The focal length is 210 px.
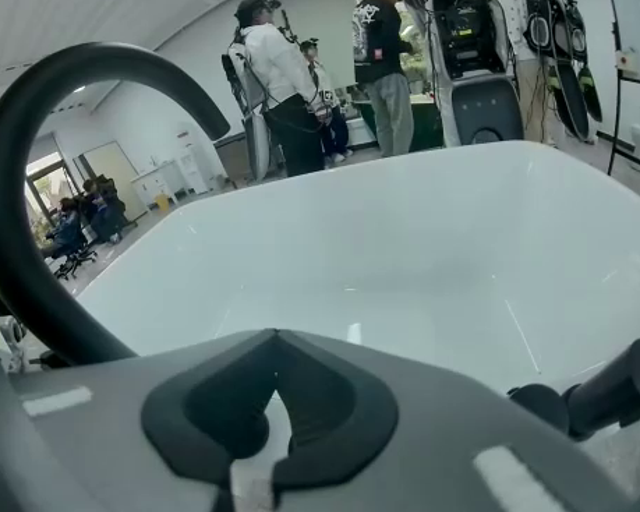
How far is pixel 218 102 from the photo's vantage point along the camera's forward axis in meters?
2.461

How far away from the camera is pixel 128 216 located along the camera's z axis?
10.062 feet

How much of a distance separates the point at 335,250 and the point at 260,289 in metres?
0.375

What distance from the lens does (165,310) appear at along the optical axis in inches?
25.29

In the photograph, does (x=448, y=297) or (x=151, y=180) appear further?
(x=151, y=180)

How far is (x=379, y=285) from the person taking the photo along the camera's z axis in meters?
0.823

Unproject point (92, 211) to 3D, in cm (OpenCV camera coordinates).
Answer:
(-362.2, -63.2, 217.9)

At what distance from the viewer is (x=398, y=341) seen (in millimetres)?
671

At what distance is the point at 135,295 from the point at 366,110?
109.00 inches

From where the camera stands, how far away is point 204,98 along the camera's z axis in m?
0.127

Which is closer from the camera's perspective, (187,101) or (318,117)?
(187,101)

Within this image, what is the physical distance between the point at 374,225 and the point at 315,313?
1.253 ft

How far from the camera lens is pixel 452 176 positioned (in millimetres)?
618

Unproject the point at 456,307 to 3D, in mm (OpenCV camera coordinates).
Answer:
(468, 180, 687)

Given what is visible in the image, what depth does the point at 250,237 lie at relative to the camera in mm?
817

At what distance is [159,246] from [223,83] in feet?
10.071

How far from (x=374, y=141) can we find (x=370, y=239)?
2.665 metres

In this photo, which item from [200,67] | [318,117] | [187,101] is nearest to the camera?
[187,101]

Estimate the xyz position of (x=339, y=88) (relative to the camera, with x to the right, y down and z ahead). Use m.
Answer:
(0.372, -2.350, 2.520)

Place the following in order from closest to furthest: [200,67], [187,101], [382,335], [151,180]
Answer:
[187,101] < [382,335] < [200,67] < [151,180]

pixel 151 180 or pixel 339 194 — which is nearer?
pixel 339 194

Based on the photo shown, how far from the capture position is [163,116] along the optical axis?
2512 millimetres

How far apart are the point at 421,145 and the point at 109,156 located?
538.5cm
